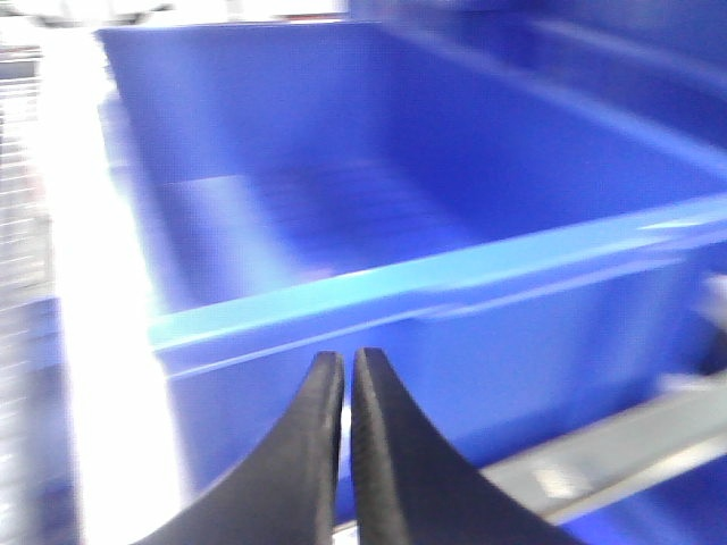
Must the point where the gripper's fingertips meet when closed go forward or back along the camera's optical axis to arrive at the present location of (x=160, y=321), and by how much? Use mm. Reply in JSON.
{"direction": "forward", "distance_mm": 93}

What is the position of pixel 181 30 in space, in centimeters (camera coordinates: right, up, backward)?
(-17.0, 21.9, -56.6)

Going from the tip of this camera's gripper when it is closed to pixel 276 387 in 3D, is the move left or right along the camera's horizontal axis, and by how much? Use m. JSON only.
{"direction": "left", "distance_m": 0.030}

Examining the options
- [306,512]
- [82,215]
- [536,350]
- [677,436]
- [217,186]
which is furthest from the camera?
[217,186]

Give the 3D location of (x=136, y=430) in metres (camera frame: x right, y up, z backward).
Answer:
(-0.121, -0.104, -0.321)

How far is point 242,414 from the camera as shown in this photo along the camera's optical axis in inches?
9.22

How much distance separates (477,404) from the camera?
298 millimetres

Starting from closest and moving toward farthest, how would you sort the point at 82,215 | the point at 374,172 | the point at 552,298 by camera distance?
the point at 552,298 → the point at 82,215 → the point at 374,172

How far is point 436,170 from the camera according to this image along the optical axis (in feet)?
2.02

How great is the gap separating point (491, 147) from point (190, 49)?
12.53 inches

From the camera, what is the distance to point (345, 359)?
0.360ft

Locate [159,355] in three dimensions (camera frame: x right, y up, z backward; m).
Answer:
(-0.068, -0.038, -0.200)

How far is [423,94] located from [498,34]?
0.22 meters

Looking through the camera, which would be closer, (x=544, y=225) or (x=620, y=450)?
(x=620, y=450)

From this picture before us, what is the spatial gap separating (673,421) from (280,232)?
374mm

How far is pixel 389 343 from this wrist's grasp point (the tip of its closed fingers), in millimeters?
118

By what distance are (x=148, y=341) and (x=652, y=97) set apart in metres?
0.61

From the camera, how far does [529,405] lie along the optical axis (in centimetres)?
32.4

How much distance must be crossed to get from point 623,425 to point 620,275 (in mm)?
147

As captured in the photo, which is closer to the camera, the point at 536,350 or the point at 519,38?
the point at 536,350

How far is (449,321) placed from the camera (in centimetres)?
24.5

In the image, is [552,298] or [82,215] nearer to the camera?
[552,298]

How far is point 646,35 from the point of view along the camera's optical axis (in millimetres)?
645

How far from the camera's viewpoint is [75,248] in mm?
462

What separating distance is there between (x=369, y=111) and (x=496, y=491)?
0.65 m

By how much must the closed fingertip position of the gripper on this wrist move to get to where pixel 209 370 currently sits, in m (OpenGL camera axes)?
(-0.052, -0.015, -0.088)

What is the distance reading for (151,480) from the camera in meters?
0.30
